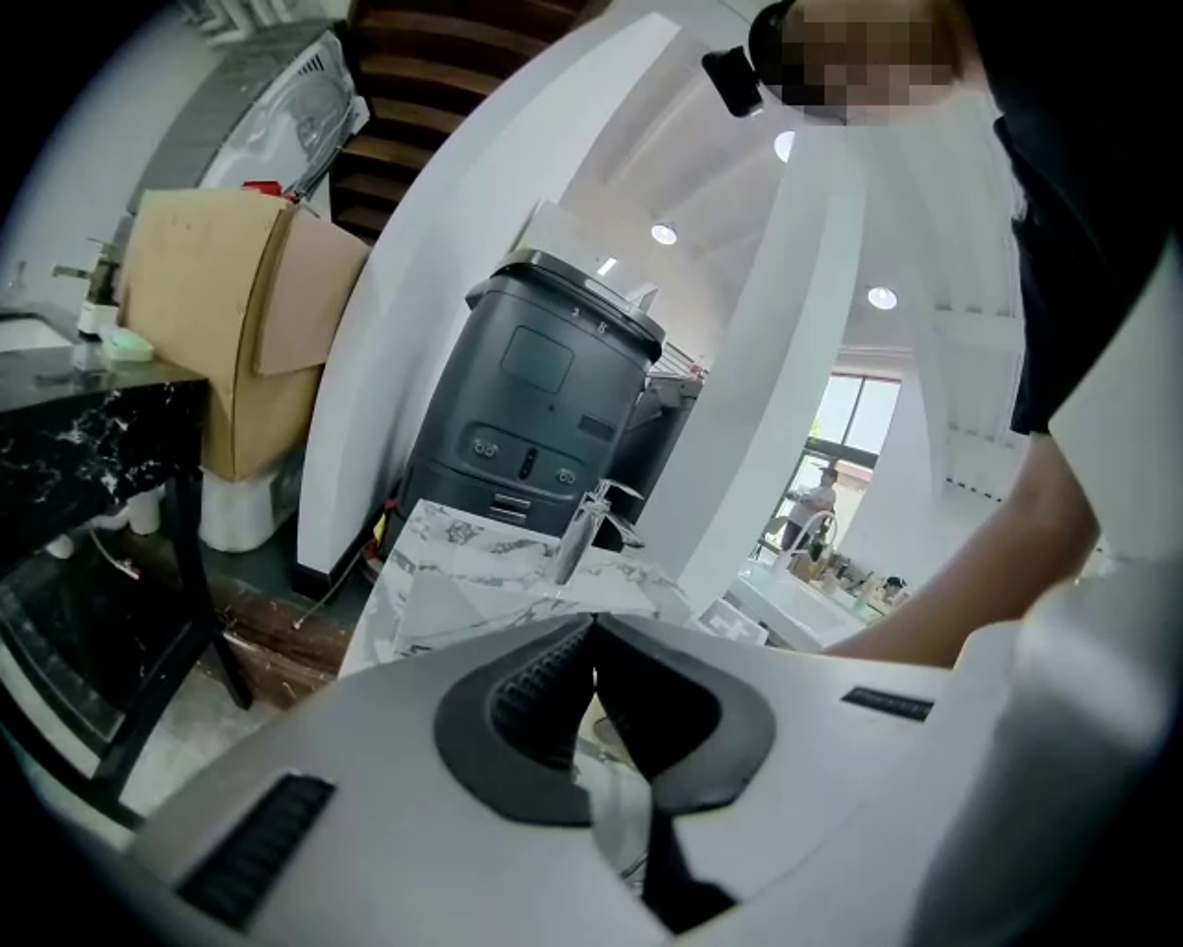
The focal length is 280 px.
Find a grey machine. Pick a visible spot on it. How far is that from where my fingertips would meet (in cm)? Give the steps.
Where the fingertips would meet: at (610, 606), depth ≈ 11.0 cm
Grey machine: at (546, 400), depth ≈ 68.3 cm
Ahead = object depth − fingertip depth = 68.3 − 11.0 = 57.3 cm
Right of the fingertips ≈ -12.2 cm
Down from the fingertips ≈ -24.8 cm
Distance = √(ahead² + right² + down²) = √(57.3² + (-12.2)² + (-24.8)²) = 63.6 cm
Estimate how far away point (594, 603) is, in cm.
39.7
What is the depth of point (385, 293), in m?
0.42
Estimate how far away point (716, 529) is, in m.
0.59
